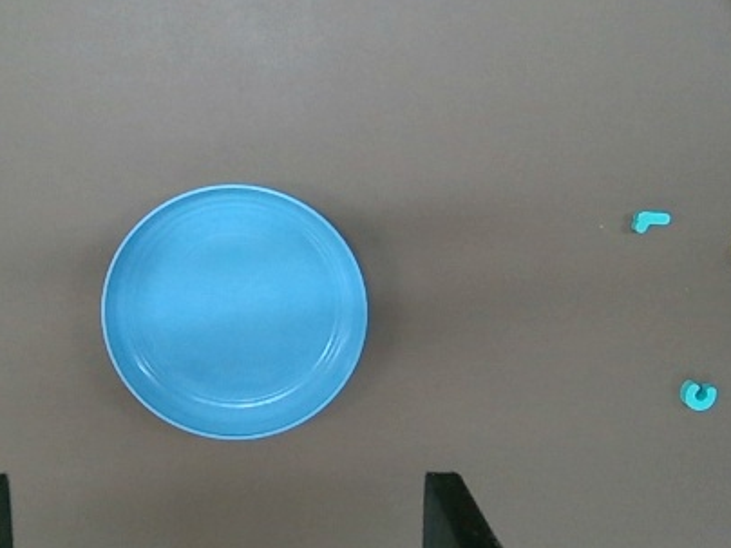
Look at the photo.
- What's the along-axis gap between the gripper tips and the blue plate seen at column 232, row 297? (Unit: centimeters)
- 37.4 cm ahead.
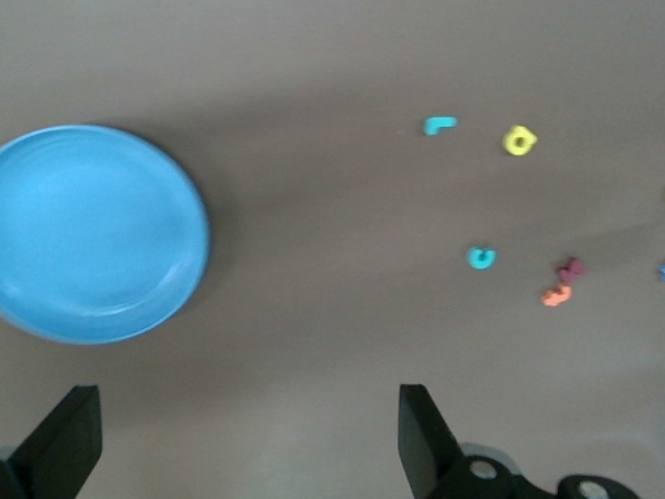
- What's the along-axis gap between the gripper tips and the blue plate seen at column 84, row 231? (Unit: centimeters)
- 27.8 cm ahead.
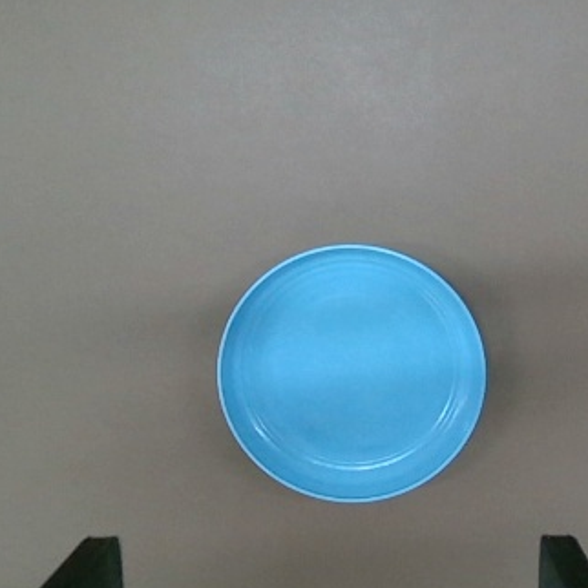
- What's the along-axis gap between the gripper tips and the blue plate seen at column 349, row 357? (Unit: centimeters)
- 37.3 cm ahead.
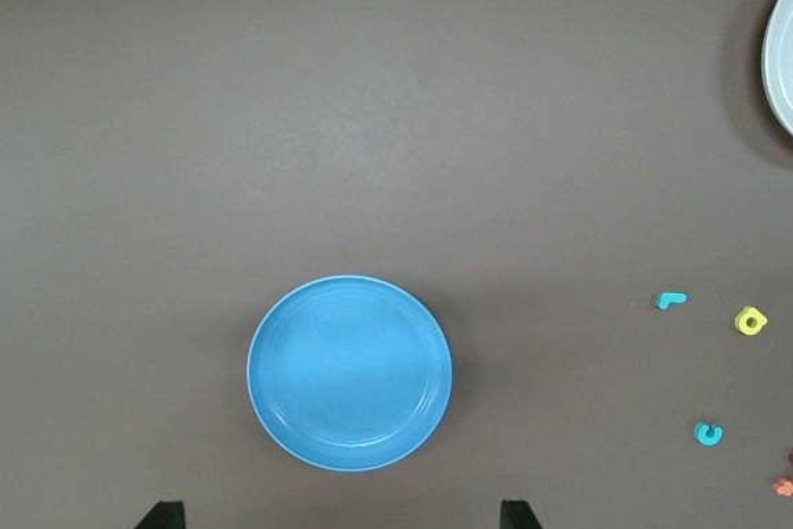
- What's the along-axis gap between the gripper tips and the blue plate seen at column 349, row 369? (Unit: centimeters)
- 36.7 cm ahead.
